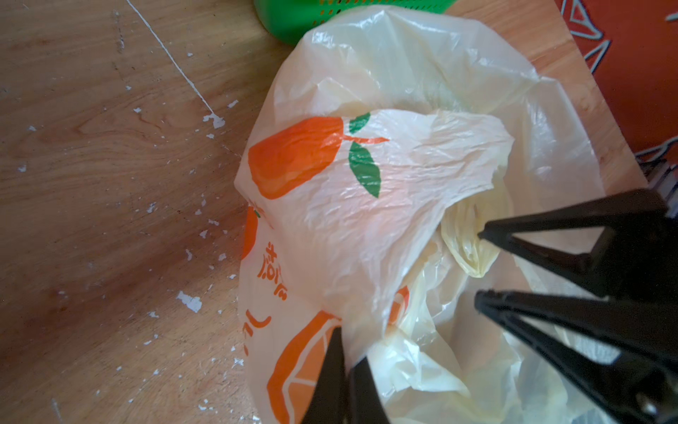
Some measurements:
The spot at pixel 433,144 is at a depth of 125 millimetres.
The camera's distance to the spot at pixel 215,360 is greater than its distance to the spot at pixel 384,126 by 68 millimetres.
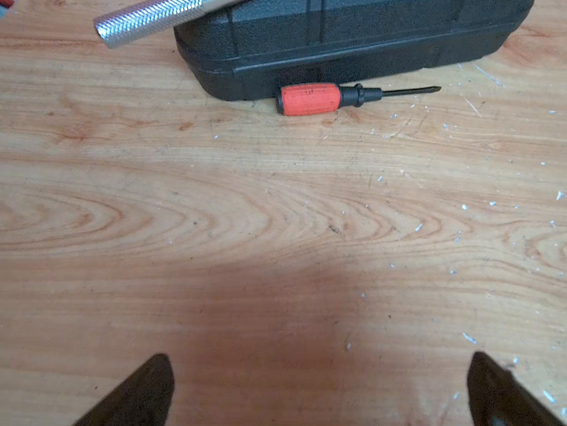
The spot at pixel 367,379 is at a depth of 142 millimetres.
